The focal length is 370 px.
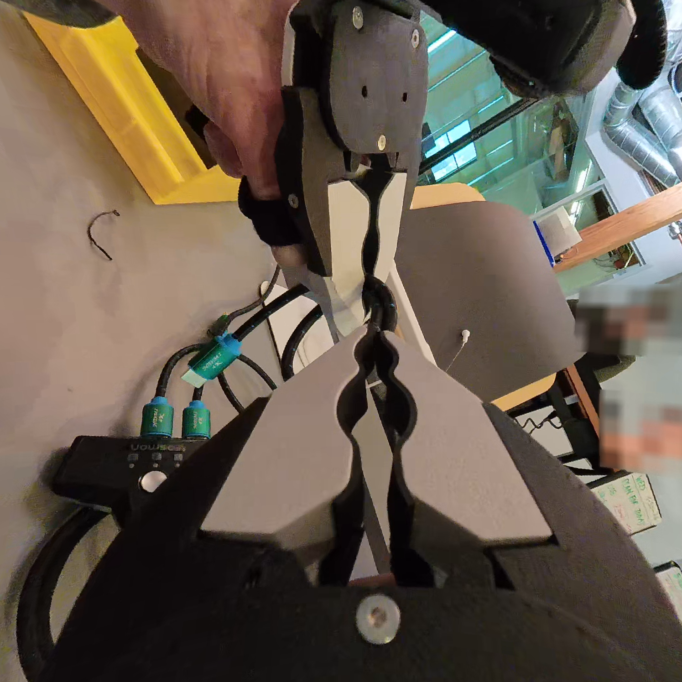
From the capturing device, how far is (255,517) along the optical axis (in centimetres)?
6.6

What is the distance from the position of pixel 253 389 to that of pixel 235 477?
0.360m

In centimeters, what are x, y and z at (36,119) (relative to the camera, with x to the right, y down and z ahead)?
(-24.9, -18.0, 34.8)

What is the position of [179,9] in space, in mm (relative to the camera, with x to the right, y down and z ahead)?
(-57, -118, 148)

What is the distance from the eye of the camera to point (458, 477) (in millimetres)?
71

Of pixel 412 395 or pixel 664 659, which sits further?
pixel 412 395

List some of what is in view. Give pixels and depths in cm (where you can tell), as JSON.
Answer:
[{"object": "bundled cables", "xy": [381, 303]}, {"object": "black switch", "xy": [128, 460], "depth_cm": 24.4}, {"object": "grey table", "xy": [33, 308], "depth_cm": 27.4}]

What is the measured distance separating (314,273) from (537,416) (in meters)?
2.414

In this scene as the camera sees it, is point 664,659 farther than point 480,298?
No

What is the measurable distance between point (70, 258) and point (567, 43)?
34.5cm

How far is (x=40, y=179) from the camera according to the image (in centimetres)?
32.6

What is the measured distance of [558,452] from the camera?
2.128 m

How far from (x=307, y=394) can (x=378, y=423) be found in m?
0.601

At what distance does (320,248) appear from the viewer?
166mm

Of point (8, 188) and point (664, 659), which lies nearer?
point (664, 659)

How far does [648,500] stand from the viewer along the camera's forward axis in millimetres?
1182

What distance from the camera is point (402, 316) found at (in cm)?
45.0

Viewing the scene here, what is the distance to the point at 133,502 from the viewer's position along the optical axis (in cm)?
22.6
